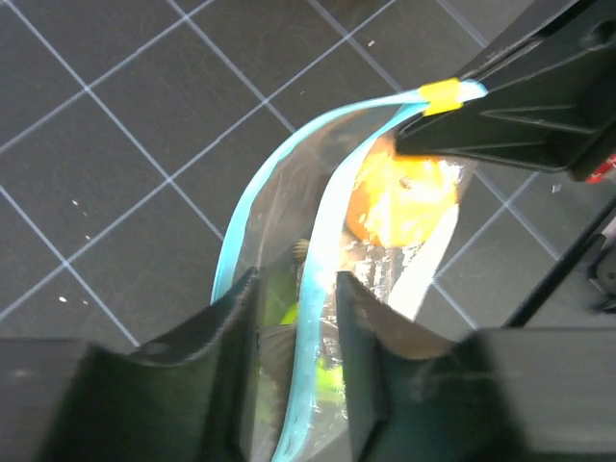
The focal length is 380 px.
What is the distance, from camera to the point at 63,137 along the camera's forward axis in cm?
31.2

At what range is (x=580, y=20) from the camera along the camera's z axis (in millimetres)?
131

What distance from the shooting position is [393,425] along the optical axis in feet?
0.212

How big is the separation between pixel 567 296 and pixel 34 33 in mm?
525

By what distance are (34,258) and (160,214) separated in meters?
0.102

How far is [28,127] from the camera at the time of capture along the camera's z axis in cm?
31.0

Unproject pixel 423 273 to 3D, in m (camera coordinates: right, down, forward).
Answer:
(0.055, 0.020, 0.182)

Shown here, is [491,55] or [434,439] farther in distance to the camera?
[491,55]

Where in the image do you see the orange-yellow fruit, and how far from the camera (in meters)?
(399,197), 0.177 meters

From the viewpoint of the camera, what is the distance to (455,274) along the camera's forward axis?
0.331 metres

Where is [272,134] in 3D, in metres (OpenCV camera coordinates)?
(-0.032, -0.087, 0.332)

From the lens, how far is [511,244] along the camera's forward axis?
0.342 metres

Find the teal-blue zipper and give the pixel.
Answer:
[318,250]

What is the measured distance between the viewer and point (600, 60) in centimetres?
13.7

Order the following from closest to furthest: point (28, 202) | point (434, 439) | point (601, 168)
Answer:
point (434, 439) → point (601, 168) → point (28, 202)

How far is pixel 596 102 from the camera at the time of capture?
151mm

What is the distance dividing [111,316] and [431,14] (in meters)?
0.401

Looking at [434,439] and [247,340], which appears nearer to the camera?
[434,439]

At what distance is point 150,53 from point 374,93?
8.06 inches
